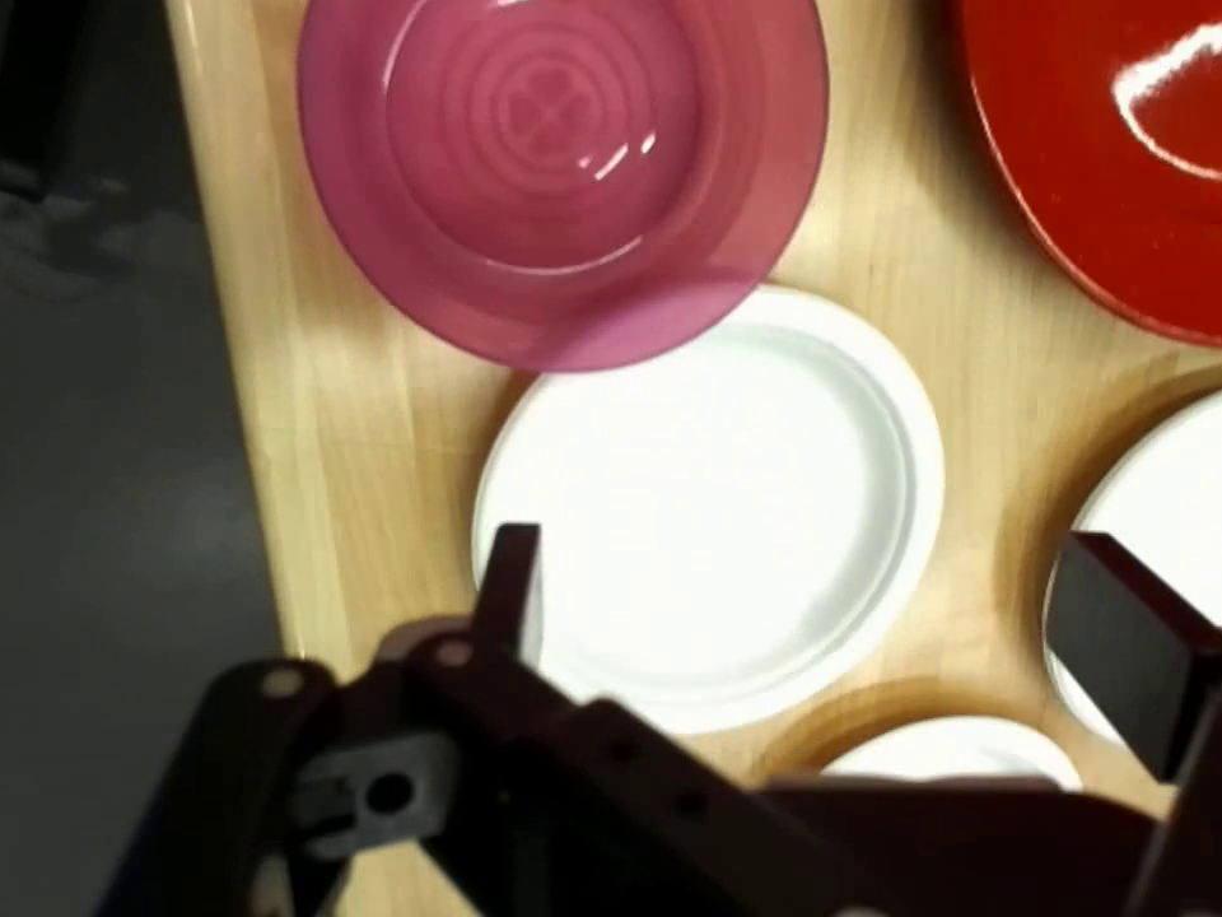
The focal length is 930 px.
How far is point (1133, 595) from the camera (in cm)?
13.5
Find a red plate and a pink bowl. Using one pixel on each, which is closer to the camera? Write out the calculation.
Red plate: at (1217, 215), depth ~ 29.6 cm
Pink bowl: at (565, 180), depth ~ 25.2 cm
Compare the depths: 25.2 < 29.6
Answer: pink bowl
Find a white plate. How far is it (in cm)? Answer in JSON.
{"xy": [705, 510], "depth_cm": 29.9}
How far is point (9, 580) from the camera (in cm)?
123.5
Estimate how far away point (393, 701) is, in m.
0.111
